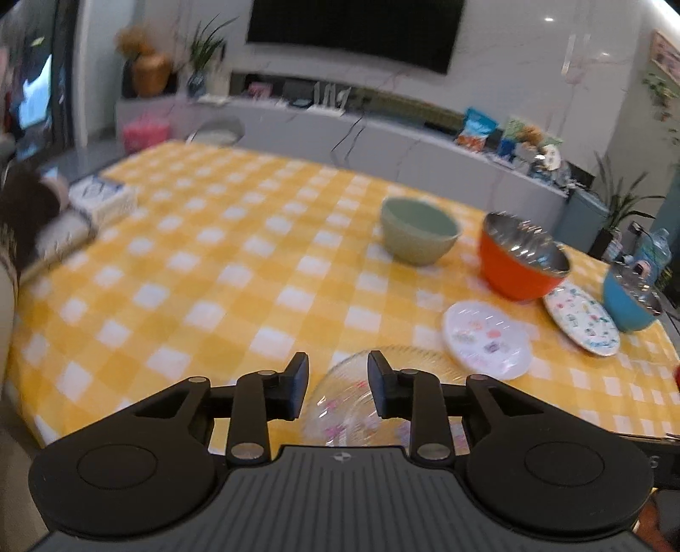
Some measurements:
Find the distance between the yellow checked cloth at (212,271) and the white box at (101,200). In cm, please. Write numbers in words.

nineteen centimetres

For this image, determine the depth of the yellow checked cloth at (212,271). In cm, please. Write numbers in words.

twenty-nine centimetres

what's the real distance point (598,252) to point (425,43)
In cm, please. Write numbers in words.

one hundred sixty-seven centimetres

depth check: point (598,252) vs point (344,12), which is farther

point (598,252)

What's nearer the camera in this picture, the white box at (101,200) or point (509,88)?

the white box at (101,200)

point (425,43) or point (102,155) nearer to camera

point (425,43)

